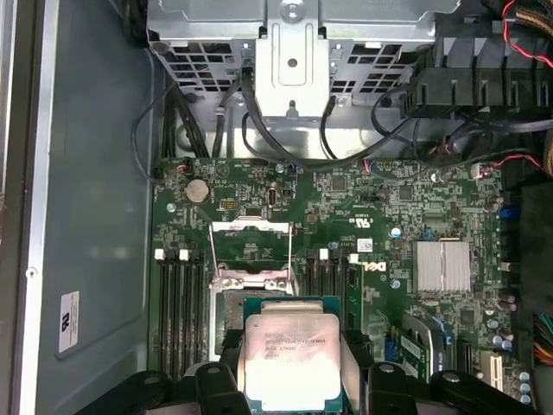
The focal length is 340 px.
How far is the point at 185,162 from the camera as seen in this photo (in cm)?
28.3

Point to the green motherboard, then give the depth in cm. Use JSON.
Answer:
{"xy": [388, 215], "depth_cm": 29.6}

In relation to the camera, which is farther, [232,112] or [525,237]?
[232,112]

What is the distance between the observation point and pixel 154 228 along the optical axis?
29.8cm

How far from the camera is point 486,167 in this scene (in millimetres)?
296

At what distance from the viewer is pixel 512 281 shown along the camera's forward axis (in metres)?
0.285

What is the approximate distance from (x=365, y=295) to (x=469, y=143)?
165 millimetres

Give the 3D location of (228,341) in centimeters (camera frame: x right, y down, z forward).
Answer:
(-1.9, 5.4, 14.2)

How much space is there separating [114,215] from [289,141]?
0.163 metres

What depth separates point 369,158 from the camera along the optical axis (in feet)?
1.015

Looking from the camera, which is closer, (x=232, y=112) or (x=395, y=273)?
(x=395, y=273)

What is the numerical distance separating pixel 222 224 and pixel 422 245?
0.168m

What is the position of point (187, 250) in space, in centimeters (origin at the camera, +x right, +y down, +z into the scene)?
(-7.1, 3.2, 28.3)

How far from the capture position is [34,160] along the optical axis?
0.152m

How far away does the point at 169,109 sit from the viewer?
31.7 cm

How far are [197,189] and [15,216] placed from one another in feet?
0.506

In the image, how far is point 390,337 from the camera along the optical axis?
0.286 meters

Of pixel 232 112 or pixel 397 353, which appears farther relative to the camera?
pixel 232 112
